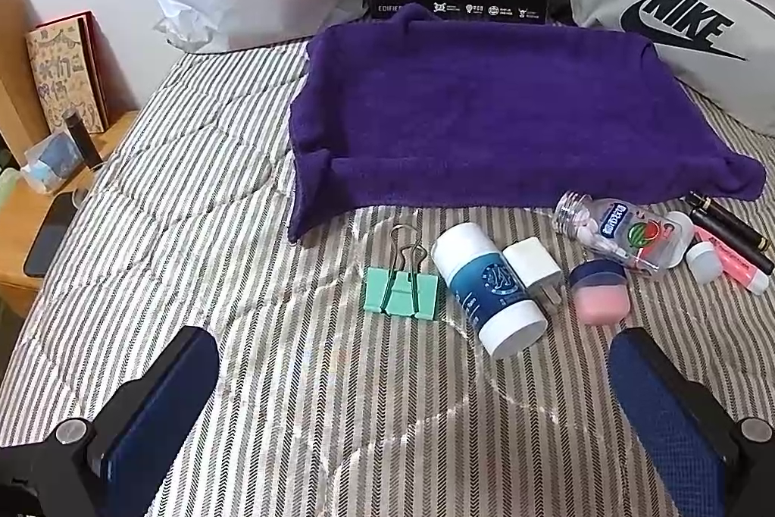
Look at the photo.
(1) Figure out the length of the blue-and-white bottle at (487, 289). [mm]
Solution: Looks like 80 millimeters.
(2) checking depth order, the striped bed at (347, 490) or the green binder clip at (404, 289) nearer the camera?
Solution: Pretty sure it's the striped bed.
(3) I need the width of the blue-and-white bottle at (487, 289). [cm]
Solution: The blue-and-white bottle at (487, 289): about 3.6 centimeters.
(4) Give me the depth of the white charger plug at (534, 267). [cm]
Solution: The depth is 26.1 centimeters.
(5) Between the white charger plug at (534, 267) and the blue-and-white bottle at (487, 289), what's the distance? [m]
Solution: I'd say 0.037 meters.
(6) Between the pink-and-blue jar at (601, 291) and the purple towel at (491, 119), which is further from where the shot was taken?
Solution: The purple towel.
